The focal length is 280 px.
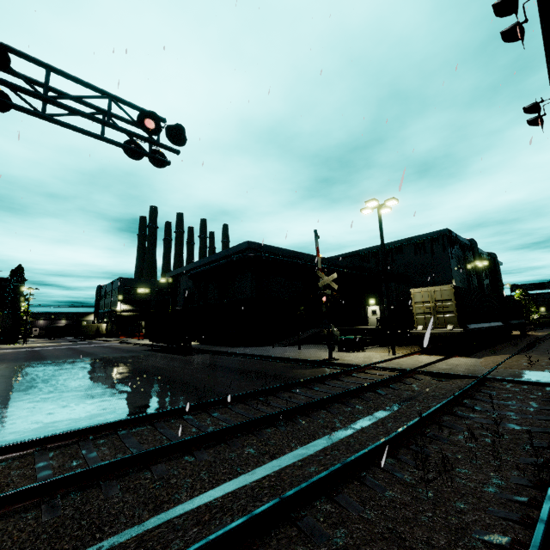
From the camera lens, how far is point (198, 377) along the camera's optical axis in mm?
12992

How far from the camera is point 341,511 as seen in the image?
11.0ft

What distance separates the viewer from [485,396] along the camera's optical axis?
8.02 m

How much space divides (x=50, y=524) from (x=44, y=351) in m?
40.1

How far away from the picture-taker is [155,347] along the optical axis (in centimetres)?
3319

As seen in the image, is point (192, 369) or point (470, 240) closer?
point (192, 369)

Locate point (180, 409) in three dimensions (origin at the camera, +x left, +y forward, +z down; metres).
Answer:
(2.42, 7.01, 3.43)

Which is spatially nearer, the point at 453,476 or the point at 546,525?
the point at 546,525

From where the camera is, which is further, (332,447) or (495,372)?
(495,372)

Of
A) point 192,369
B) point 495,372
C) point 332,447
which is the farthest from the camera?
point 192,369

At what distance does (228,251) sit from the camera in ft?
101

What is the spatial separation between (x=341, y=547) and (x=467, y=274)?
56.2 m

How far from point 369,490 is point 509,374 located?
9.98m

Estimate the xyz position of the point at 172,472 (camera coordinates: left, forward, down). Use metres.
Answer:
(1.63, 4.38, 3.14)

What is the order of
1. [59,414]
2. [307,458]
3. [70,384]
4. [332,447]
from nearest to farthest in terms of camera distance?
[307,458], [332,447], [59,414], [70,384]

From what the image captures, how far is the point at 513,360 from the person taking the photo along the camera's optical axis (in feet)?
42.5

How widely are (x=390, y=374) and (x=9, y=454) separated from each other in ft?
39.3

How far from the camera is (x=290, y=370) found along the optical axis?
1411 cm

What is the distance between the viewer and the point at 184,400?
8984 millimetres

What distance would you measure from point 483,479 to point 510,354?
15104 millimetres

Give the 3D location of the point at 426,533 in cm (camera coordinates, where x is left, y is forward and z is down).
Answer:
(-164, 298, 280)

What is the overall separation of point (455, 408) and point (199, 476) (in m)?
6.43

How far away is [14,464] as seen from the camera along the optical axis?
15.7ft
